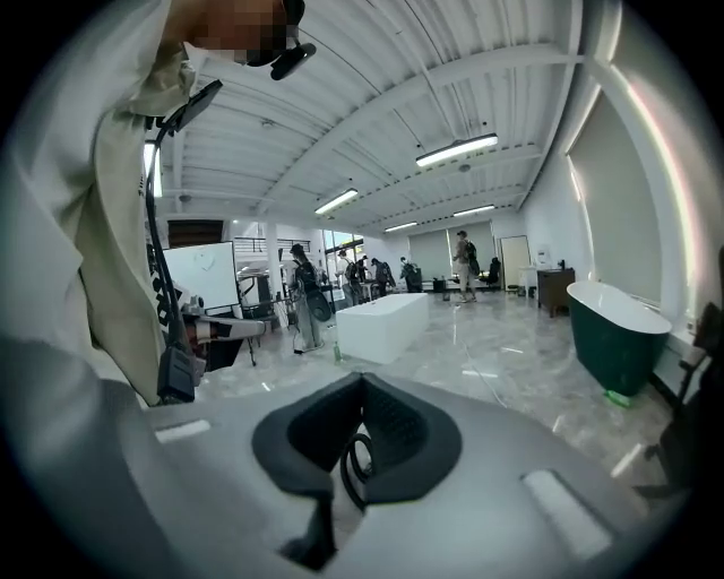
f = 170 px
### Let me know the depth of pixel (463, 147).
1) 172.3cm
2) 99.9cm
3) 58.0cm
1

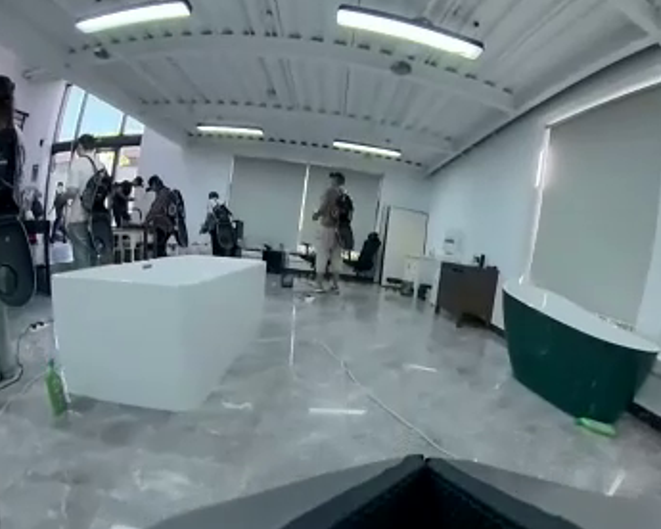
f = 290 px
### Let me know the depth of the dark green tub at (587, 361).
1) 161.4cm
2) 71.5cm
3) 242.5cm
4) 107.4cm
4

